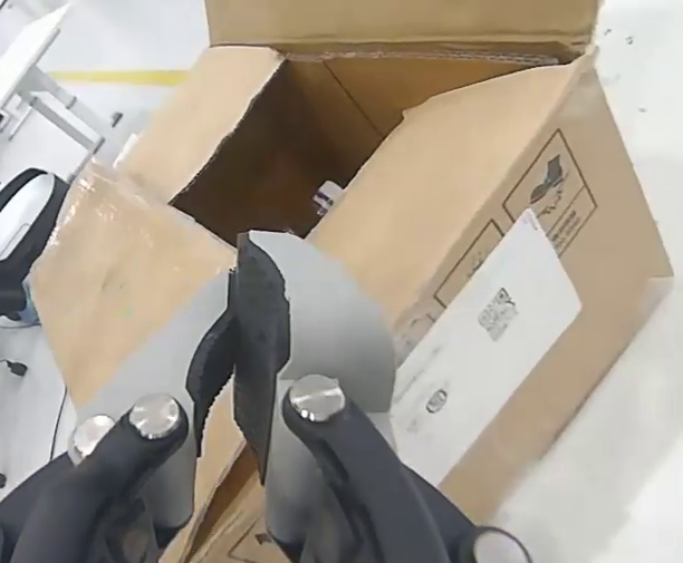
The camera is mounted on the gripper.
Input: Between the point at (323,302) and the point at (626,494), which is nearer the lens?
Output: the point at (323,302)
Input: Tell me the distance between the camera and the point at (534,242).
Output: 0.212 m
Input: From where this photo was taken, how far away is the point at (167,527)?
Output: 0.084 m
